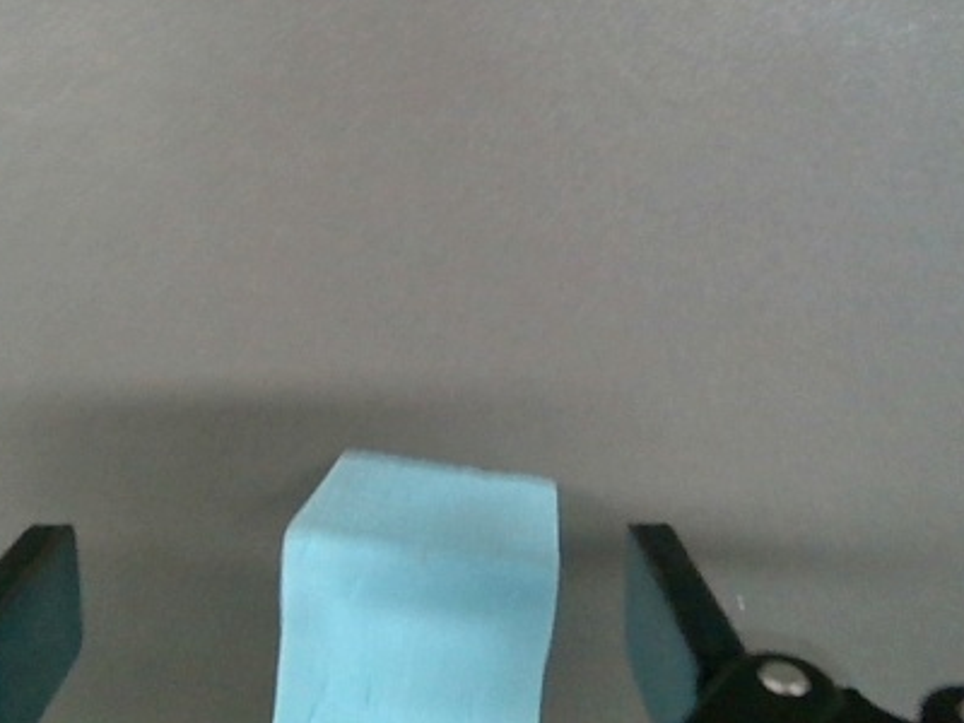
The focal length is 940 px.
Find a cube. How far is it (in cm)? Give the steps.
Location: (413, 625)
Edges: (281, 624), (550, 643)
Apparent span = sqrt((550 - 281)**2 + (643 - 624)**2) = 270 px
Real span ~ 5.6 cm
Distance from the camera = focal length * real span / apparent span = 940 * 5.6 / 270 = 19.5 cm
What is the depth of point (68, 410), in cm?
27.0
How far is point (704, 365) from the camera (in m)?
0.245
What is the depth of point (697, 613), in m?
0.120
